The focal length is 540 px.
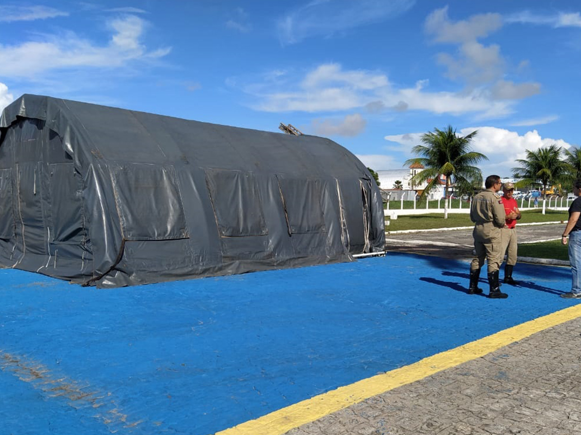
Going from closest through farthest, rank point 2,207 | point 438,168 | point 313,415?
1. point 313,415
2. point 2,207
3. point 438,168

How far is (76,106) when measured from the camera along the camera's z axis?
36.0 ft

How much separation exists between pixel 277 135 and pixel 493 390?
11.2 metres

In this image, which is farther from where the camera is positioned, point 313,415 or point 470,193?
point 470,193

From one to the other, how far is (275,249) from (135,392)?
7826mm

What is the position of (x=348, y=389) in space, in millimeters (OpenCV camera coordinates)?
(496, 1478, 4646)

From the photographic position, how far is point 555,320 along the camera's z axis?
23.8ft

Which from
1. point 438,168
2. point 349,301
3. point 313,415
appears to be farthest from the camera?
point 438,168

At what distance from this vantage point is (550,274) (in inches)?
452

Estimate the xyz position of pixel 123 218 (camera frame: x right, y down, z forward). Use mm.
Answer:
(-3114, 25, 10020)

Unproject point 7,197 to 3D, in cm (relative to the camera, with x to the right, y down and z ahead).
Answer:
(-662, -47, 1250)

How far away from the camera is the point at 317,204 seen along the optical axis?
44.4ft

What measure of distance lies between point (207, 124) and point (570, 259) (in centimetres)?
860

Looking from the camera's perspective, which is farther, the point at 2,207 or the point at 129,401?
the point at 2,207

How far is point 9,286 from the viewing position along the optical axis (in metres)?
9.44

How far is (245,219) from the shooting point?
1193cm

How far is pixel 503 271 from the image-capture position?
475 inches

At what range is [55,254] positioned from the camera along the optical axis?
10.9 m

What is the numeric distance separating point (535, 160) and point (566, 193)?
33.9 ft

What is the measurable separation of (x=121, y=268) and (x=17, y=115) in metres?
4.84

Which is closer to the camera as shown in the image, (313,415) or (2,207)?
(313,415)

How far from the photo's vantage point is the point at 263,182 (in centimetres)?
1253

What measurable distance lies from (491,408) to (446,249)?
43.2 feet
